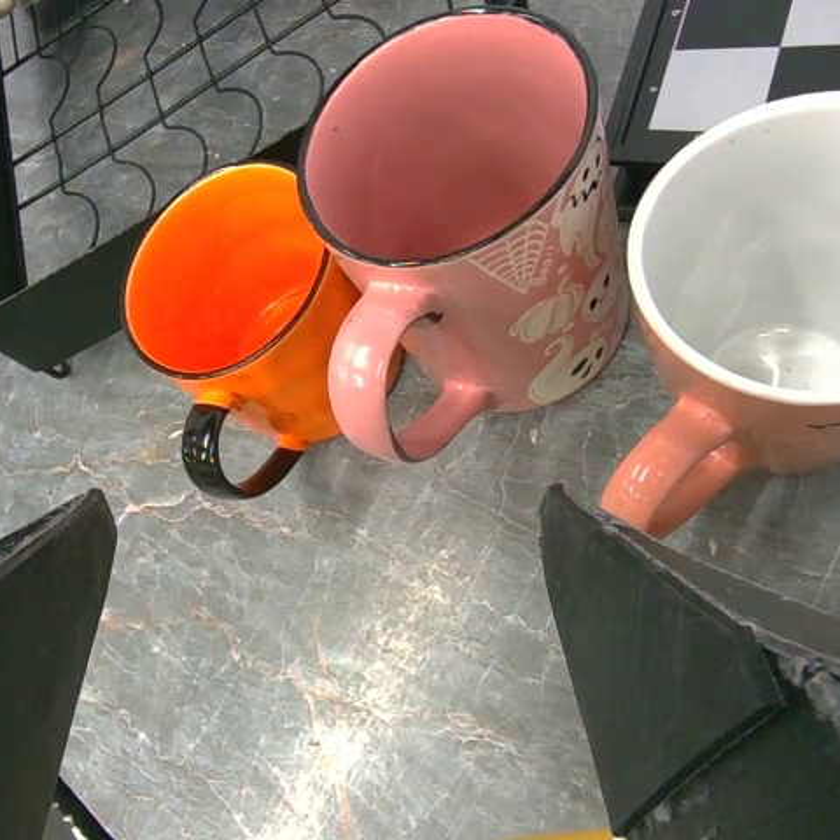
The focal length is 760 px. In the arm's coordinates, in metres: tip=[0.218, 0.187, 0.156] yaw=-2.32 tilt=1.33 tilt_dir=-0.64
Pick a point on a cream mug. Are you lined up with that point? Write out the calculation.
Cream mug: at (839, 249)
Where the gripper would land, going straight down: (491, 620)
Error right in the picture: about 0.123 m
Error up in the picture: about 0.090 m
Picture right, in the arm's axes = (cos(yaw), sin(yaw)) = (cos(-2.32), sin(-2.32)) = (-0.681, -0.732)
Picture up, in the arm's axes = (-sin(yaw), cos(yaw)) = (0.732, -0.681)
Move = error right * picture right + error up * picture up = 0.123 * (-0.681, -0.732) + 0.090 * (0.732, -0.681) = (-0.018, -0.151) m
Goal = tip + move = (0.218, 0.187) + (-0.018, -0.151) = (0.200, 0.036) m
Distance to move = sqrt((-0.018)^2 + (-0.151)^2) = 0.152 m
Lined up (within 0.02 m)? 0.152 >= 0.02, so no
